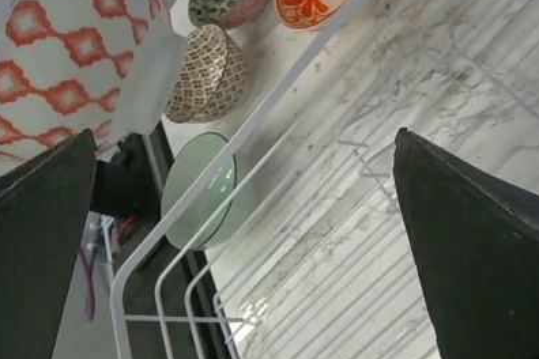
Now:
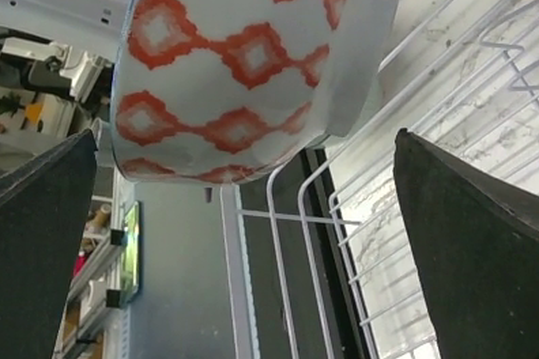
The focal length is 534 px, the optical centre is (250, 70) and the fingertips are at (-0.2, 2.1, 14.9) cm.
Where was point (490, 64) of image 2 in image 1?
[344, 161]
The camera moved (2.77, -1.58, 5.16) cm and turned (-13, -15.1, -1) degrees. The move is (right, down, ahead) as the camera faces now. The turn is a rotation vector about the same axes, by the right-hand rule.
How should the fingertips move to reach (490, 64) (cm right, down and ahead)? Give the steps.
In image 1: (344, 161)
Lens distortion: small
Without the rotation = (344, 161) rotated by (13, 15.1, 1) degrees = (497, 44)
Disparity in y = 44 - 64 = -20 px
Pixels from centre = 44 - 70 = -26 px
Depth = (focal length * move down - pixels from centre * move ahead) / disparity = (534 * (-1.58) - (-26) * 5.16) / (-20) = (-843.72 - (-134.16)) / (-20) = -709.56 / (-20) = 35.5 cm
Right of the camera = (x - centre x) * depth / focal length = (490 - 250) * 35.5 / 534 = 16.0 cm
Down from the camera = (y - centre y) * depth / focal length = (64 - 70) * 35.5 / 534 = -0.4 cm
Offset = (right, down, depth) - fingertips = (16.0, -0.4, 35.5) - (-0.2, 2.1, 14.9) = (16.2, -2.5, 20.6) cm
If I closed now, would that point be between the fingertips? no
